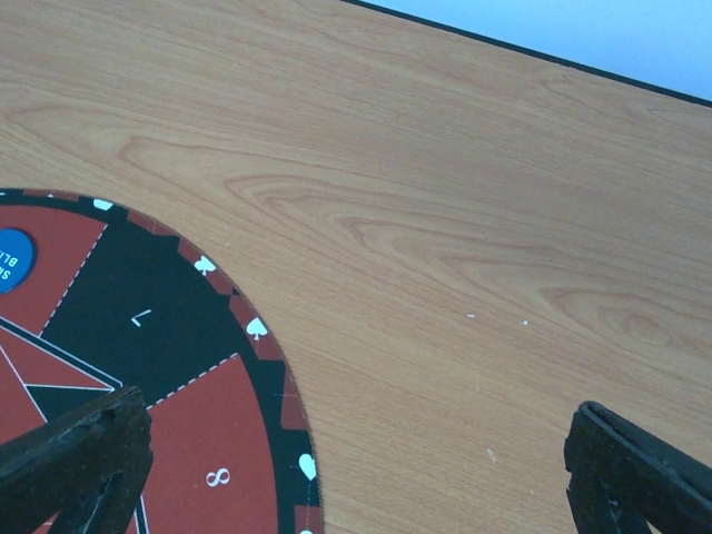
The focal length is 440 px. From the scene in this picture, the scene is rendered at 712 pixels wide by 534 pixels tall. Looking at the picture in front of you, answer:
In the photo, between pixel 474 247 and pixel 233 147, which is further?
pixel 233 147

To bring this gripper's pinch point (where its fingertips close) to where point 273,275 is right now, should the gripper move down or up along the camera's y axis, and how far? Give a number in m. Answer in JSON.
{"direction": "up", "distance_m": 0.025}

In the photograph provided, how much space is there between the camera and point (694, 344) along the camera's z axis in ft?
0.913

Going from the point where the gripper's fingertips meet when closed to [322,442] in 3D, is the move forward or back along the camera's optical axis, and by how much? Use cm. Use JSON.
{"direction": "forward", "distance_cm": 17.0}

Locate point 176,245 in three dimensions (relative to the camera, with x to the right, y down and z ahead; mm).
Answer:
(-127, -14, 308)

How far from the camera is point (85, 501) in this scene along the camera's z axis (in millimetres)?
80

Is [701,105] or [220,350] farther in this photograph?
[701,105]

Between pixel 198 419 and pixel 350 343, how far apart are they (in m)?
0.106

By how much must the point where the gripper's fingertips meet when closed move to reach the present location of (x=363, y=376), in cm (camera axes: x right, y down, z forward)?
(0.3, 3.9, 18.2)

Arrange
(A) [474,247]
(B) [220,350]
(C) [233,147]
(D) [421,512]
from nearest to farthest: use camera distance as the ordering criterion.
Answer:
1. (D) [421,512]
2. (B) [220,350]
3. (A) [474,247]
4. (C) [233,147]

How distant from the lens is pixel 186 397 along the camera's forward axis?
274 mm

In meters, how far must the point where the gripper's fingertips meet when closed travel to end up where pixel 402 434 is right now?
0.187

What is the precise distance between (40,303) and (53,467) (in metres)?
0.285

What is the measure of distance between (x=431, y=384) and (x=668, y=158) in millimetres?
246

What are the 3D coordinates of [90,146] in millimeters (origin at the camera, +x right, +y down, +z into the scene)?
(-208, -93, 339)

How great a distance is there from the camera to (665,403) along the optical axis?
26.7cm

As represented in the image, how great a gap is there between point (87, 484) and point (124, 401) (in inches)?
0.66

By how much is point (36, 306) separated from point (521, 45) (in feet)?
1.396

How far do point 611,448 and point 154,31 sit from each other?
440 mm

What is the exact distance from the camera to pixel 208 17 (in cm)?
37.8

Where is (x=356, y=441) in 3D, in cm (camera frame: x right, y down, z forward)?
(0.1, 10.8, 26.6)

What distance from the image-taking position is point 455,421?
0.878ft

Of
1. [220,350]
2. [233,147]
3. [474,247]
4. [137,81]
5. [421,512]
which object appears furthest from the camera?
[137,81]

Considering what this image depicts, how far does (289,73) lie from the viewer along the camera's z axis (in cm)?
35.6

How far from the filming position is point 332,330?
28.8cm

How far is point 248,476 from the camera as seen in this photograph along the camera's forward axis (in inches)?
10.19

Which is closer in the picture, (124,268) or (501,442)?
(501,442)
